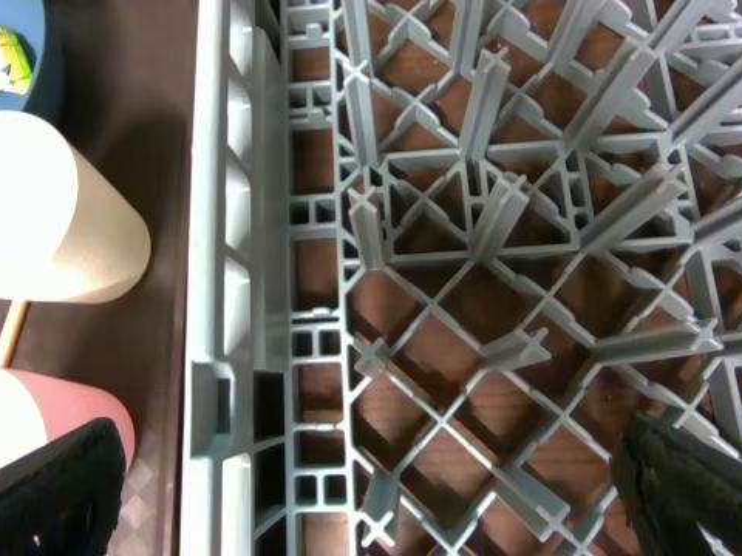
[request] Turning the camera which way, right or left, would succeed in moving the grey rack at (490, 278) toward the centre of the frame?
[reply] right
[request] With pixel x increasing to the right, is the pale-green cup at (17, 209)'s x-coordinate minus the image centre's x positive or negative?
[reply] negative
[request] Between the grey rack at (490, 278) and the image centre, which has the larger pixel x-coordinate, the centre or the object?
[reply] the object
